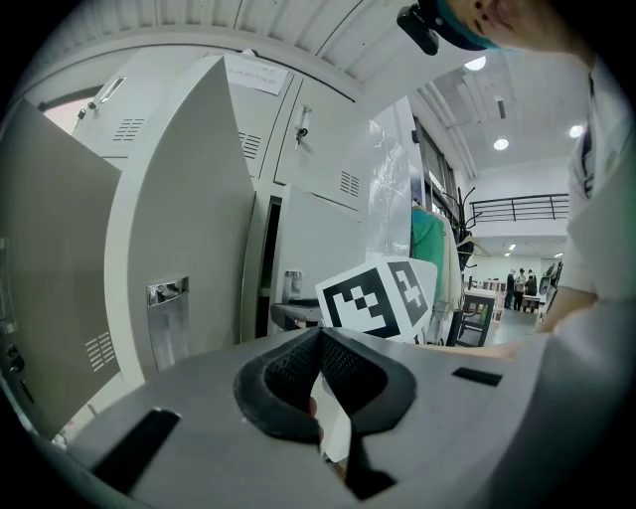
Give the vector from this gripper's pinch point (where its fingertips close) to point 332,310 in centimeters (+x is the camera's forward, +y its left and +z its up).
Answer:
(0.7, -0.3, 0.6)

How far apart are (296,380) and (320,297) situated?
0.07 meters

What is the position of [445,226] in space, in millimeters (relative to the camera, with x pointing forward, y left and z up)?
(882, -910, 194)

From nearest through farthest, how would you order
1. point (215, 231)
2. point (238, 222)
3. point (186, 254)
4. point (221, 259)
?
point (186, 254) < point (215, 231) < point (221, 259) < point (238, 222)

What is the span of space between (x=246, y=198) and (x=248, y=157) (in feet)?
0.41

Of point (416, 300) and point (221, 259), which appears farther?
point (221, 259)

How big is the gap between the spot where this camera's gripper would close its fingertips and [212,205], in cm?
13.8

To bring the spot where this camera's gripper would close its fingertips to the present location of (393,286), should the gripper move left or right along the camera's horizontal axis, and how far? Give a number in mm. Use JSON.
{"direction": "right", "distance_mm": 43}

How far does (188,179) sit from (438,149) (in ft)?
18.52

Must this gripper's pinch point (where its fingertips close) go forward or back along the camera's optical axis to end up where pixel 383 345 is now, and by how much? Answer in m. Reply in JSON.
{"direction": "back", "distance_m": 0.033}

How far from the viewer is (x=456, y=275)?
769 millimetres

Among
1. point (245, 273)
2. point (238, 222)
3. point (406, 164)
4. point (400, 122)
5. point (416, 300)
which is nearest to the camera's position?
point (416, 300)

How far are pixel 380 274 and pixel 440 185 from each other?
15.407 ft

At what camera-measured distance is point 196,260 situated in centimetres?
9.7

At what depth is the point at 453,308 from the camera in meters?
0.74

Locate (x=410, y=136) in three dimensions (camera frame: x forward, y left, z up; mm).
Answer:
(1561, -1261, 1604)

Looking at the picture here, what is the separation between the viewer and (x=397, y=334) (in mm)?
86

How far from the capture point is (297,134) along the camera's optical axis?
0.978 ft

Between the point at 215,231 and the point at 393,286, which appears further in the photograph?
the point at 215,231

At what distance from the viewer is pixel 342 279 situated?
0.384 feet

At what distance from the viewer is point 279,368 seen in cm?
6.4

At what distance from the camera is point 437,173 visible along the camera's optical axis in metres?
3.05

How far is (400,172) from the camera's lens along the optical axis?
2.284 ft

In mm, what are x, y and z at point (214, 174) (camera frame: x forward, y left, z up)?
(100, 86, 65)

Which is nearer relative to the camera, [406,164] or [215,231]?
[215,231]

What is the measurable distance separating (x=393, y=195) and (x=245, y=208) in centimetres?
66.4

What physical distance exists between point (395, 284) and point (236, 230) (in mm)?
207
